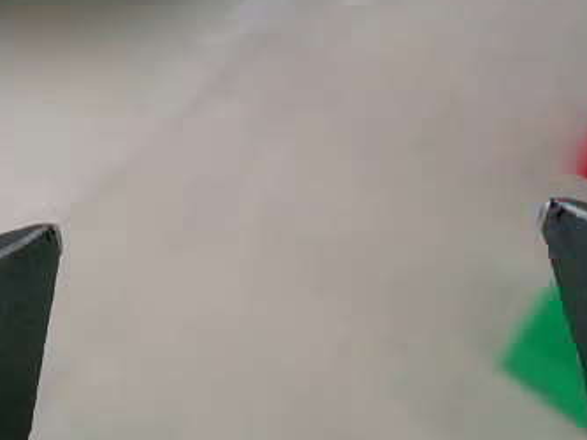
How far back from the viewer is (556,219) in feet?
0.334

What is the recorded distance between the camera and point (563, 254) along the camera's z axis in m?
0.100

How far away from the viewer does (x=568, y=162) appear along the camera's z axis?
0.284 metres

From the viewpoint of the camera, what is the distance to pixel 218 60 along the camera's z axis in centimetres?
31.6

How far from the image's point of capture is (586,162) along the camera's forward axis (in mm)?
282

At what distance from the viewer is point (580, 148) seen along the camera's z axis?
0.290 m

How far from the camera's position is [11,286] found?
8.1cm

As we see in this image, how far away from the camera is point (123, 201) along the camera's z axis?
0.254 m
